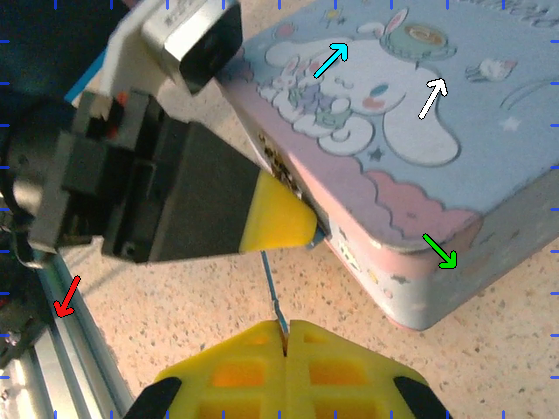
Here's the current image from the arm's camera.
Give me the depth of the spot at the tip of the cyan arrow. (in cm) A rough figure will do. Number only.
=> 18
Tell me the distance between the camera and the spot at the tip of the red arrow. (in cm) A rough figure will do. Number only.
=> 33
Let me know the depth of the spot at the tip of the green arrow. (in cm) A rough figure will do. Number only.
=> 12
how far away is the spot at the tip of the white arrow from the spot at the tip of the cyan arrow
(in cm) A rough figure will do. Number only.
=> 6
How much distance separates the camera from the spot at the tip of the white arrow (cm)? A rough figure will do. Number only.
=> 14
